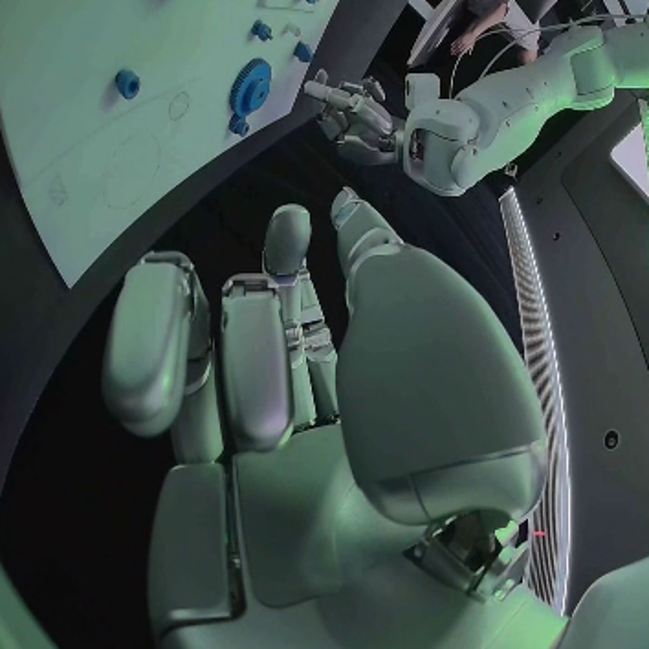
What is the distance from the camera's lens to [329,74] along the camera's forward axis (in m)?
0.39

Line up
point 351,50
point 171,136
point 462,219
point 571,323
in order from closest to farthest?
point 171,136 < point 351,50 < point 571,323 < point 462,219

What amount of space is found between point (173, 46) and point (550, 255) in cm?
223.7

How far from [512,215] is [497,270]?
0.98 metres

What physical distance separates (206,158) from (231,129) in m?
0.04

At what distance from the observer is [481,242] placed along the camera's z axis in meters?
1.52

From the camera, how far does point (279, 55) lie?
0.737 feet

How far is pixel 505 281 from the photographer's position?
4.978ft

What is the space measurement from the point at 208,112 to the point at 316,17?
17.6cm

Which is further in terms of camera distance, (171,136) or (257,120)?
(257,120)

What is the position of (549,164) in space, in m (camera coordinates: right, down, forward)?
(2.406, -1.319, 1.688)

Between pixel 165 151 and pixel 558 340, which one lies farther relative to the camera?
pixel 558 340

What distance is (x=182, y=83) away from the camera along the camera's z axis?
0.15m

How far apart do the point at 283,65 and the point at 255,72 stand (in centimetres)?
7.4

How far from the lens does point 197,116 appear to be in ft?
0.62

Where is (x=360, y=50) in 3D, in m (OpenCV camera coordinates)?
(0.067, -0.498, 0.414)

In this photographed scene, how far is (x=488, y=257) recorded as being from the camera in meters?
1.51

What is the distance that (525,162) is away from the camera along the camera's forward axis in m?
1.92

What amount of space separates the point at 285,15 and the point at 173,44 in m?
0.14

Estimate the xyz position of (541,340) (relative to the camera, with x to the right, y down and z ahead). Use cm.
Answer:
(136.5, 13.3, 118.7)

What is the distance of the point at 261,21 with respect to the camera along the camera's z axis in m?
0.16

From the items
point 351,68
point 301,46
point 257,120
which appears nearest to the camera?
point 301,46

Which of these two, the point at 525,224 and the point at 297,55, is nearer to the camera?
the point at 297,55
